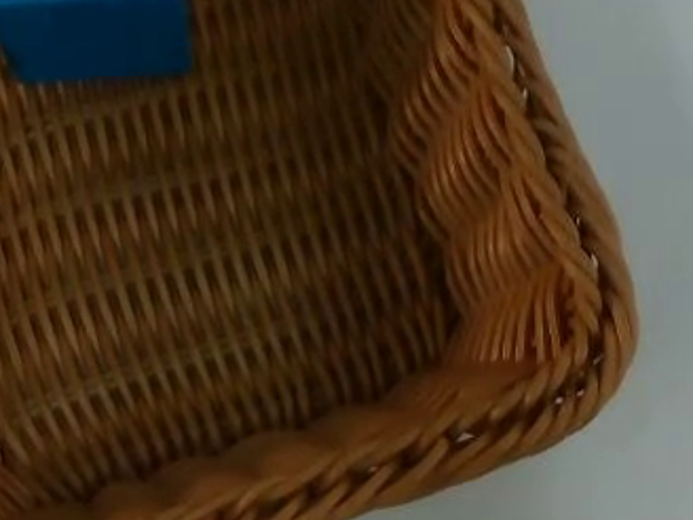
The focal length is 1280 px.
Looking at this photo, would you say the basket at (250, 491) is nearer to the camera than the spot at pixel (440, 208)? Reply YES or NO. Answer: YES
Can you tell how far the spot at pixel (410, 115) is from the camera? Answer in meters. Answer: 0.354 m
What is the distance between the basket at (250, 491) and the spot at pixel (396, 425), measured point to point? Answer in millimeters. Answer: 40 mm
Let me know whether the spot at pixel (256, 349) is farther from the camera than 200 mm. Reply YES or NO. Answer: YES
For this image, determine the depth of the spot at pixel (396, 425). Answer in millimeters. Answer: 305 mm
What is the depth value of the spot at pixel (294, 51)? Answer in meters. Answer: 0.372 m
